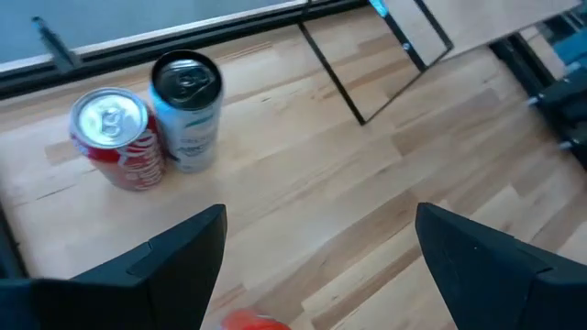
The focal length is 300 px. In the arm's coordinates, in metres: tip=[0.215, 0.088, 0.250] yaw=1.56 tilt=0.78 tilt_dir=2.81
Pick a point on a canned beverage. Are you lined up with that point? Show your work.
Canned beverage: at (113, 124)
Spot straight below the gripper: (237, 265)
Gap right in the picture ≈ -0.121 m
Gap up in the picture ≈ 0.096 m
Picture right, in the arm's axes = (cos(yaw), sin(yaw)) = (cos(1.56), sin(1.56)) = (0.011, 1.000)
Picture up, in the arm's axes = (-sin(yaw), cos(yaw)) = (-1.000, 0.011)
Move = gap right × picture right + gap up × picture up = -0.121 × (0.011, 1.000) + 0.096 × (-1.000, 0.011) = (-0.097, -0.120) m
Target = tip + move = (0.215, 0.088) + (-0.097, -0.120) = (0.118, -0.032) m
Distance to move = √((-0.097)² + (-0.120)²) = 0.154 m
Lined up (within 0.02 m)? 0.154 ≥ 0.02, so no
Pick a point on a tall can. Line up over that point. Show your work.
Tall can: at (186, 77)
Spot straight below the gripper: (237, 265)
Gap right in the picture ≈ -0.068 m
Gap up in the picture ≈ 0.127 m
Picture right, in the arm's axes = (cos(yaw), sin(yaw)) = (cos(1.56), sin(1.56)) = (0.011, 1.000)
Picture up, in the arm's axes = (-sin(yaw), cos(yaw)) = (-1.000, 0.011)
Move = gap right × picture right + gap up × picture up = -0.068 × (0.011, 1.000) + 0.127 × (-1.000, 0.011) = (-0.128, -0.067) m
Target = tip + move = (0.215, 0.088) + (-0.128, -0.067) = (0.087, 0.021) m
Distance to move = √((-0.128)² + (-0.067)²) = 0.144 m
Lined up before moving (within 0.02 m)? 0.144 ≥ 0.02, so no
